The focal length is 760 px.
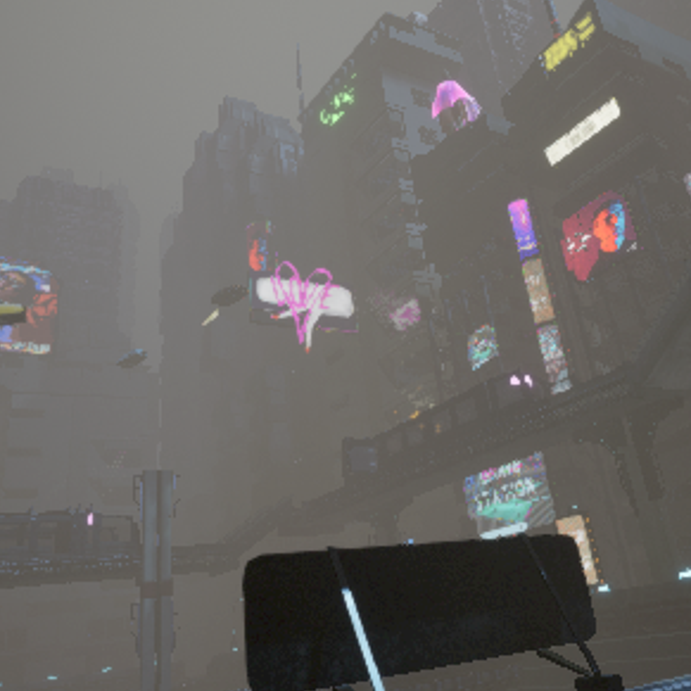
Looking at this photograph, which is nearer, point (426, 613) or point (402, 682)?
point (426, 613)

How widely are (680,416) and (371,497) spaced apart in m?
24.3

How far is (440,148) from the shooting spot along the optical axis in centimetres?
7323

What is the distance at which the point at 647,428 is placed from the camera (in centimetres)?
4285

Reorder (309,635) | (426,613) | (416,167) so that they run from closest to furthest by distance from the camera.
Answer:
(309,635), (426,613), (416,167)

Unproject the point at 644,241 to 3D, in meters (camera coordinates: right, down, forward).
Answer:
(21.65, -7.79, 52.87)

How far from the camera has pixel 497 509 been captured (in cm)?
6270

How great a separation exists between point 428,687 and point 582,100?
43.8 m

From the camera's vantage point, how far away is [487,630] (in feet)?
49.6

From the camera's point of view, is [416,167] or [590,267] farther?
[416,167]

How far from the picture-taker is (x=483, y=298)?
64.0m

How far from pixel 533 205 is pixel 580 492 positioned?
23.0 m

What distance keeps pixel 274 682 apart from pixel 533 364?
54163 mm

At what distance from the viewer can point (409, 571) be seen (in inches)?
578

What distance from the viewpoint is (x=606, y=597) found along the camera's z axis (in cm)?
4130

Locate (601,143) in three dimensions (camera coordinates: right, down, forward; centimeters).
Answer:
(2019, -1603, 5660)

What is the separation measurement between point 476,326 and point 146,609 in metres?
33.5

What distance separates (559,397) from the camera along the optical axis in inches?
1757

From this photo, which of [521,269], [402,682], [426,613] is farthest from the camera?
[521,269]

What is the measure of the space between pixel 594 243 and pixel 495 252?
1409 cm

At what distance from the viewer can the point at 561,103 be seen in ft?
194

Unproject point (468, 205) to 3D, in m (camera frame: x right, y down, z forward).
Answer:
(11.65, -13.40, 68.75)
